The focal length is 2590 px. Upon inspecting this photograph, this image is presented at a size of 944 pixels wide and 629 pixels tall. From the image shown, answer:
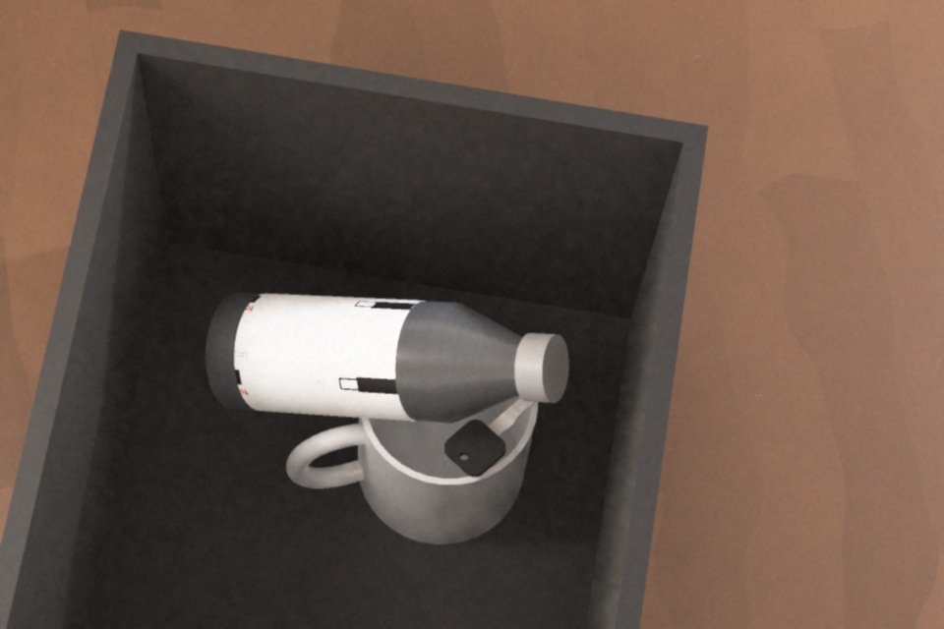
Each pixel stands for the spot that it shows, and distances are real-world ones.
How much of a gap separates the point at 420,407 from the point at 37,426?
0.174 metres

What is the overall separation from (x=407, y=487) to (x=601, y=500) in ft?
0.423

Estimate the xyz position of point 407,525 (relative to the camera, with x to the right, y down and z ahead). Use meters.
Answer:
(-0.031, 0.103, 1.262)

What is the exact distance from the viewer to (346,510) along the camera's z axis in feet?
4.215

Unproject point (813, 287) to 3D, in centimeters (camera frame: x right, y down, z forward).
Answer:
(17.7, -1.4, 134.3)

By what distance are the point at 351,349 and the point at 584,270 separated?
0.571 feet

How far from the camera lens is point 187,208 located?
1.284 meters

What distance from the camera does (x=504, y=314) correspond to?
132.6 centimetres

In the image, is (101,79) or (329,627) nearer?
(329,627)

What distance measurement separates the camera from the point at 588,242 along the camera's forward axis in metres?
1.244

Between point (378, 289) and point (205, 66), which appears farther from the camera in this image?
point (378, 289)

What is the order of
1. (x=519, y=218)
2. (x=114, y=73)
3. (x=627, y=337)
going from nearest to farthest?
(x=114, y=73), (x=519, y=218), (x=627, y=337)

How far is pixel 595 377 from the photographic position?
1316 mm

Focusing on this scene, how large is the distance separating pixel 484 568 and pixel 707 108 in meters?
0.281

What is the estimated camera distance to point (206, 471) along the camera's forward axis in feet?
4.227

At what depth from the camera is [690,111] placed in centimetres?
137.6

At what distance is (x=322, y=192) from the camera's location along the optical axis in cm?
123.8
